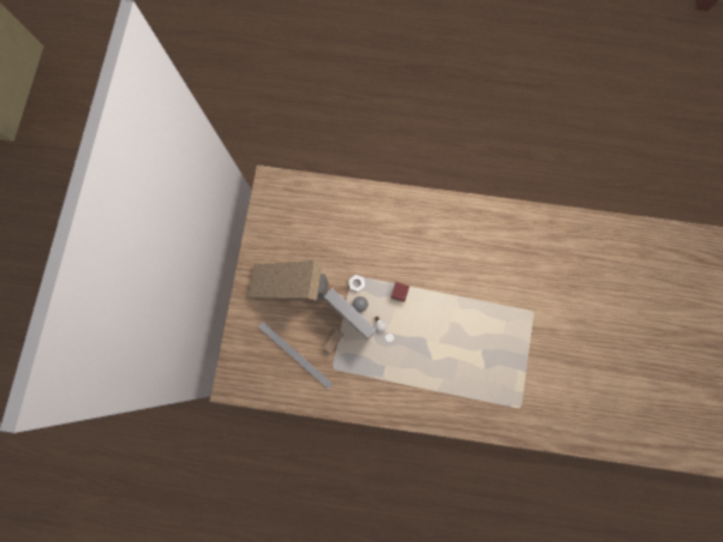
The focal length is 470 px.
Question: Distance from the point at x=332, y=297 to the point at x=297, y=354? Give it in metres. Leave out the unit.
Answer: 0.203

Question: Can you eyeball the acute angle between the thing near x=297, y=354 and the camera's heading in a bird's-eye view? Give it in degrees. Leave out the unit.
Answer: 49

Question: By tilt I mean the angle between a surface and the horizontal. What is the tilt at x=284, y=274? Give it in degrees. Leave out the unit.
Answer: 40

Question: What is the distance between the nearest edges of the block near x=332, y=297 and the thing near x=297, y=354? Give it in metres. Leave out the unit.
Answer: 0.141

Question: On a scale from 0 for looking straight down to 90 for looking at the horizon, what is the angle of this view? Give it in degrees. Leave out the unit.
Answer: 12

